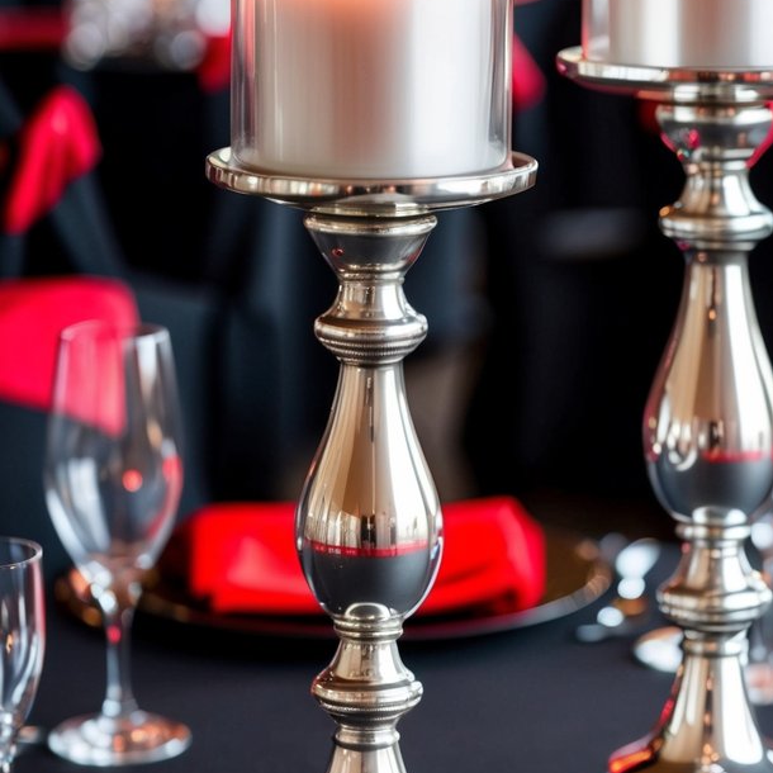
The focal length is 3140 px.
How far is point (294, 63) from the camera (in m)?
1.04
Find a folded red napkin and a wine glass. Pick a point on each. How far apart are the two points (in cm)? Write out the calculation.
Folded red napkin: at (278, 583), depth ≈ 136.8 cm
Wine glass: at (113, 510), depth ≈ 129.5 cm
Offset across the image ≈ 7.2 cm
Depth offset = 136.8 − 129.5 = 7.3 cm
Straight-line distance = √(offset across the image² + depth offset²) = √(7.2² + 7.3²) = 10.3 cm
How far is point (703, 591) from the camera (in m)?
1.17
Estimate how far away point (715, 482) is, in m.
1.18
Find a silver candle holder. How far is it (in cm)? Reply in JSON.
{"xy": [709, 408], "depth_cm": 117.6}
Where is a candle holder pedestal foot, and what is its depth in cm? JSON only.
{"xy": [715, 592], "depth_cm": 117.0}
